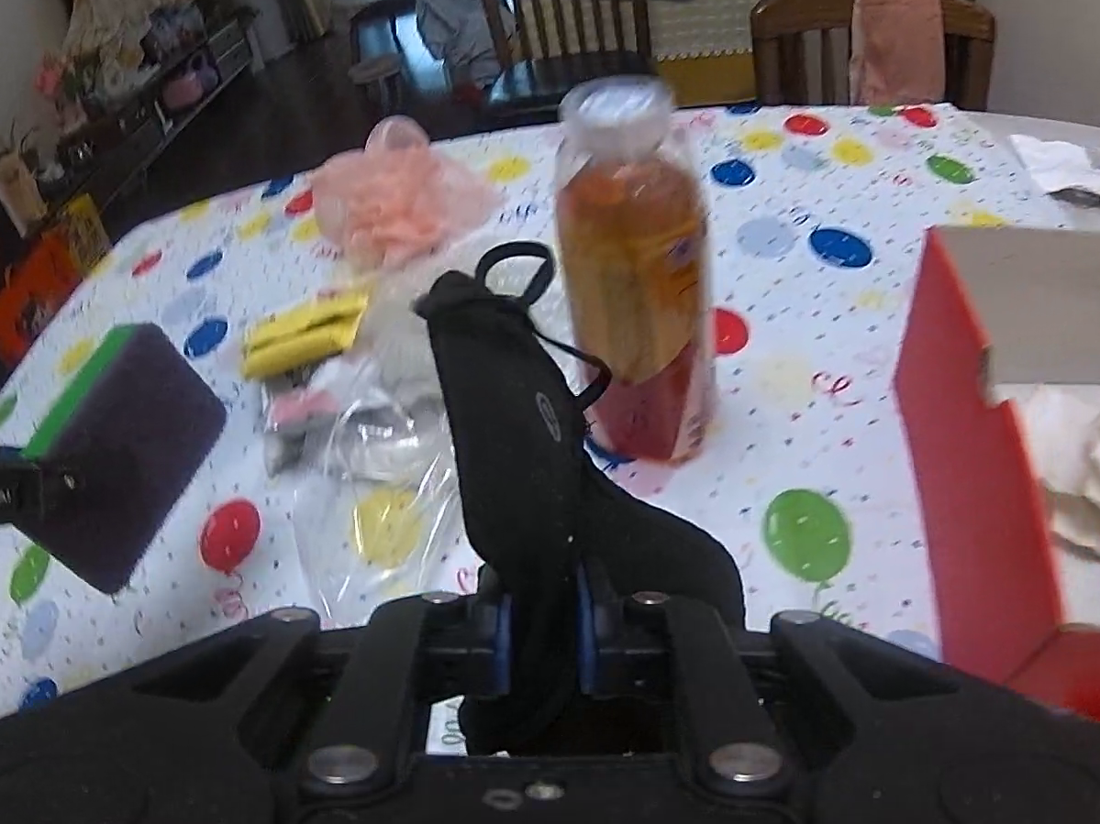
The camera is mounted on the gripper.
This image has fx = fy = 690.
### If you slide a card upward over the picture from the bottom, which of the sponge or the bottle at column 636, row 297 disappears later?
the bottle

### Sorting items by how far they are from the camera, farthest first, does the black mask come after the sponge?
yes

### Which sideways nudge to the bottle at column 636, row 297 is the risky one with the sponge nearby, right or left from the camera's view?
left

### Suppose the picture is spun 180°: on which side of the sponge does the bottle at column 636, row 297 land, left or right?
left

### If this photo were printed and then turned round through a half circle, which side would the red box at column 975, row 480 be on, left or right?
left

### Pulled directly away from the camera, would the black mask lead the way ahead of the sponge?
no

